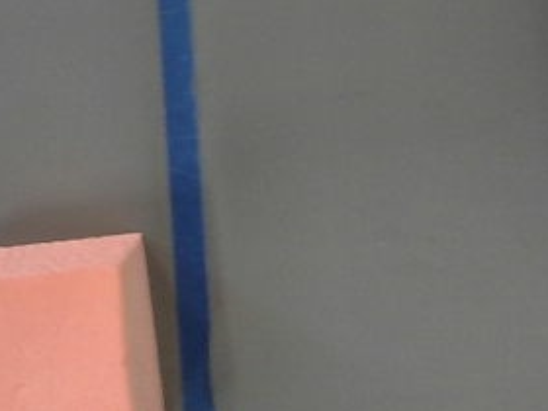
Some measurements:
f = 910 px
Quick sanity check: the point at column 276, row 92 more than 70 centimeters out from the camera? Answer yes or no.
No.
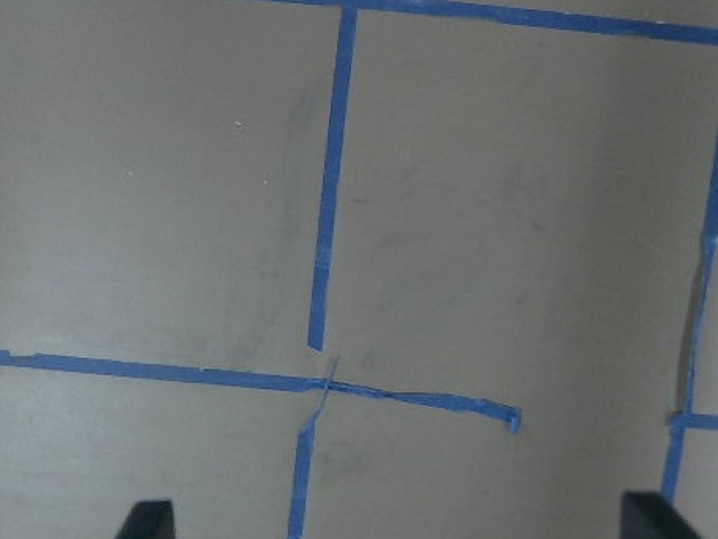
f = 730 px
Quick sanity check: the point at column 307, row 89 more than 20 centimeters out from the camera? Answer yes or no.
Yes.
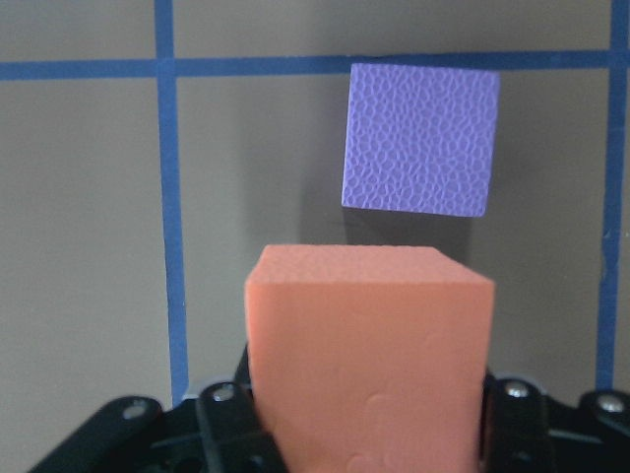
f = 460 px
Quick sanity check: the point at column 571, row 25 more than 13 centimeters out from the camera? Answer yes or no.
Yes.
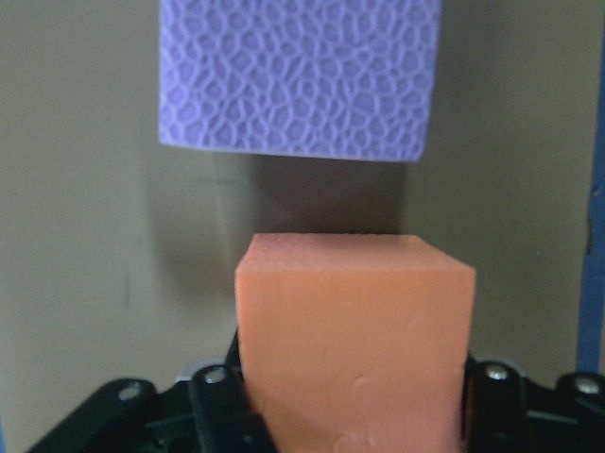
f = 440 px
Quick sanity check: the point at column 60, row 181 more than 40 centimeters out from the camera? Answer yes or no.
No.
